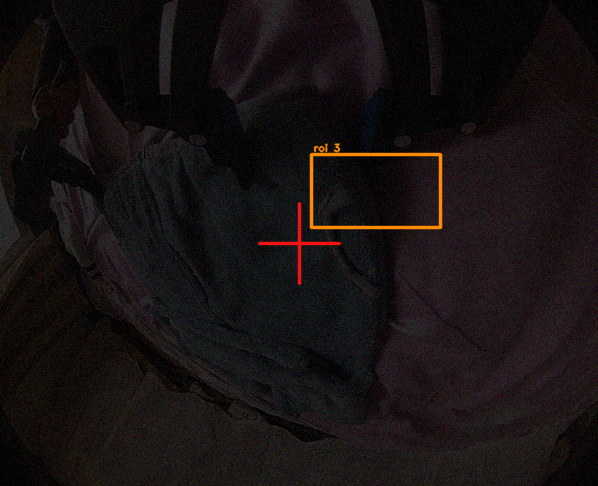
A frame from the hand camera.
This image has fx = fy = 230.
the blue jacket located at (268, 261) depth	6.0 inches
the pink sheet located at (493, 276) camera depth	3.6 inches
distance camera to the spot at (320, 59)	3.2 inches
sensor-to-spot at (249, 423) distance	20.0 inches
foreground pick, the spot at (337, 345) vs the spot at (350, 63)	the spot at (350, 63)
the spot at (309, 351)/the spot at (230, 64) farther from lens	the spot at (309, 351)
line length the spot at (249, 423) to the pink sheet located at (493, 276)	28.1 inches
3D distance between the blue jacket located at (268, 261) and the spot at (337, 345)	3.6 inches
